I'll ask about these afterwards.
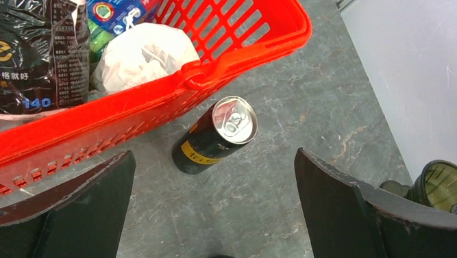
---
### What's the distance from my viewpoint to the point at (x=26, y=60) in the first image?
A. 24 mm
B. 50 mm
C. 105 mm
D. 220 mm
D.

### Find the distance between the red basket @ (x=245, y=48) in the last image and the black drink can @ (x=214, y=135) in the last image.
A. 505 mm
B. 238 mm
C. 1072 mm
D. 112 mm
D.

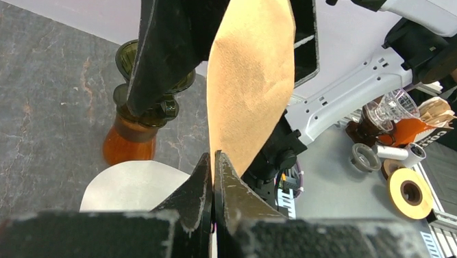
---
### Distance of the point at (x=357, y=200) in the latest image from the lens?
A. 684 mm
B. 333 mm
A.

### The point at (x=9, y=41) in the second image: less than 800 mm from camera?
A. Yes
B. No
A.

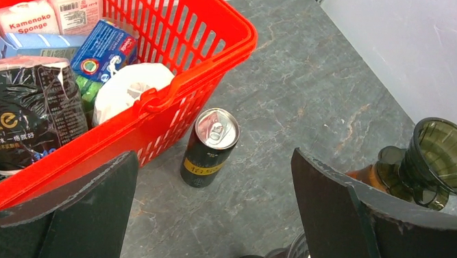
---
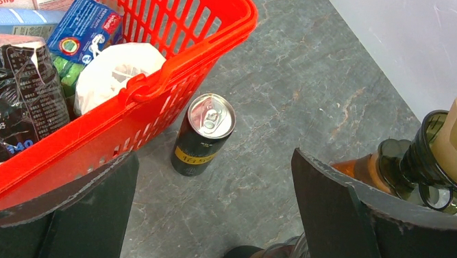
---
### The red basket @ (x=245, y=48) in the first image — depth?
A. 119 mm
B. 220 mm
B.

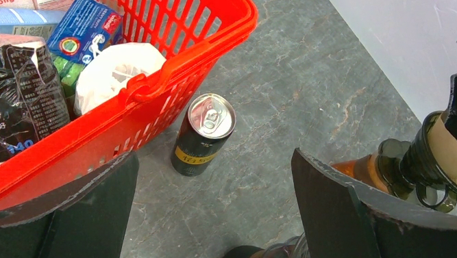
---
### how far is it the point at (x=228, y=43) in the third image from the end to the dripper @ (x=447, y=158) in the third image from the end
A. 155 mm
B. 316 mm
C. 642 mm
B.

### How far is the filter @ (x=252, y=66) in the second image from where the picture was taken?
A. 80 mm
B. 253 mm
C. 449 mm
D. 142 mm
D.

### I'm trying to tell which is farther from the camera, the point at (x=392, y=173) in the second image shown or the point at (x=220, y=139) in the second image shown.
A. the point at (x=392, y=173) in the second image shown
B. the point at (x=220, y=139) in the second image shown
A.

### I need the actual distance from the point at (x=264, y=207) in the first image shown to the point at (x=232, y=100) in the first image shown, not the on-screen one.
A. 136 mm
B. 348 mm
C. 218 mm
C.

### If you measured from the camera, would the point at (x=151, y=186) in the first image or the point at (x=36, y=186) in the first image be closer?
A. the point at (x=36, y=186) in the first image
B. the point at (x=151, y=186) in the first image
A.

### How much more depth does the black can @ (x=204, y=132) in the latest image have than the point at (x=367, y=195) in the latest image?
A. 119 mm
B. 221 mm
B.

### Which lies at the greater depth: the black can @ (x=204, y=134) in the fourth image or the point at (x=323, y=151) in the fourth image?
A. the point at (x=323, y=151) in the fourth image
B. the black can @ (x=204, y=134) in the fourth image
A.

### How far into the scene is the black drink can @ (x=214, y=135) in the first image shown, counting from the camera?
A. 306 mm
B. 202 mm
A.

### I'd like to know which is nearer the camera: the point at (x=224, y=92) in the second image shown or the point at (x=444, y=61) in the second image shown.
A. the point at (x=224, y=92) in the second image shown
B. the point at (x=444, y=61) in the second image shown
A.

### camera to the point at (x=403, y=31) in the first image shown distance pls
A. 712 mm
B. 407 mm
A.

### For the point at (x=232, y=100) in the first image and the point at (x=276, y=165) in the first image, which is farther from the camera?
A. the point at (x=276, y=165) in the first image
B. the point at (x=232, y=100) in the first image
A.

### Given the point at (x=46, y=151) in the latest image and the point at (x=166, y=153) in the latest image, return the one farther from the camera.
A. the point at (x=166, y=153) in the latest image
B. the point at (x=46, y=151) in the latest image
A.

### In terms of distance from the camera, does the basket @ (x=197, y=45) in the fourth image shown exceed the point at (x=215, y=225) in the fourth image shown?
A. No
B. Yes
A.

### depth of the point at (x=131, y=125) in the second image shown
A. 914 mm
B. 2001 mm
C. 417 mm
C.

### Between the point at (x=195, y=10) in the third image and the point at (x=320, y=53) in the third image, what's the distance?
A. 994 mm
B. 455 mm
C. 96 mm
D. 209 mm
B.

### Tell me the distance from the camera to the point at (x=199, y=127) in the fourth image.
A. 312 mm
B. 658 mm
A.

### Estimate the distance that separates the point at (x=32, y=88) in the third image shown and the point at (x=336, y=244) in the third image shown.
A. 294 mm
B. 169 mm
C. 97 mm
A.

